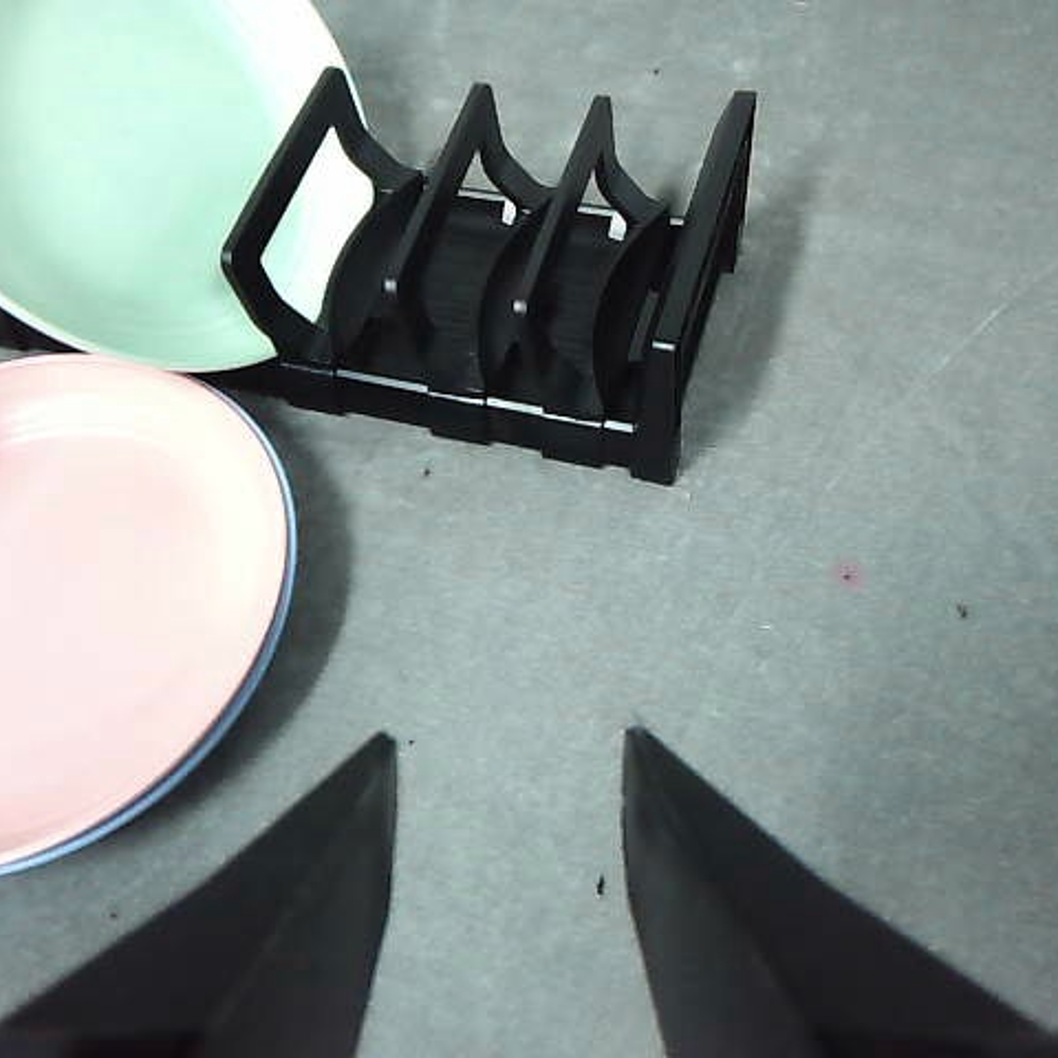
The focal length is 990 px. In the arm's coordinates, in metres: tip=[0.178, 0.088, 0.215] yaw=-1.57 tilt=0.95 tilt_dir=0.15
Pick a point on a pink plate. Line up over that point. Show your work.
Pink plate: pixel (38, 552)
Spot straight below the gripper: (633, 992)
Offset right in the picture ≈ -0.213 m
Offset up in the picture ≈ 0.151 m
Picture right, in the arm's axes = (cos(yaw), sin(yaw)) = (cos(-1.57), sin(-1.57)) = (0.001, -1.000)
Picture up, in the arm's axes = (-sin(yaw), cos(yaw)) = (1.000, 0.001)
Move = offset right · picture right + offset up · picture up = -0.213 · (0.001, -1.000) + 0.151 · (1.000, 0.001) = (0.151, 0.213) m
Goal = tip + move = (0.178, 0.088) + (0.151, 0.213) = (0.329, 0.301) m
Length of the move = √(0.151² + 0.213²) = 0.261 m
Lined up before the move (within 0.02 m)? 0.261 ≥ 0.02, so no
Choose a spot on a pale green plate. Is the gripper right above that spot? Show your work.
Pale green plate: pixel (78, 148)
Spot straight below the gripper: (633, 992)
Offset right in the picture ≈ -0.183 m
Offset up in the picture ≈ 0.277 m
Picture right, in the arm's axes = (cos(yaw), sin(yaw)) = (cos(-1.57), sin(-1.57)) = (0.001, -1.000)
Picture up, in the arm's axes = (-sin(yaw), cos(yaw)) = (1.000, 0.001)
Move = offset right · picture right + offset up · picture up = -0.183 · (0.001, -1.000) + 0.277 · (1.000, 0.001) = (0.277, 0.183) m
Goal = tip + move = (0.178, 0.088) + (0.277, 0.183) = (0.455, 0.271) m
Length of the move = √(0.277² + 0.183²) = 0.332 m
Lined up (within 0.02 m)? 0.332 ≥ 0.02, so no
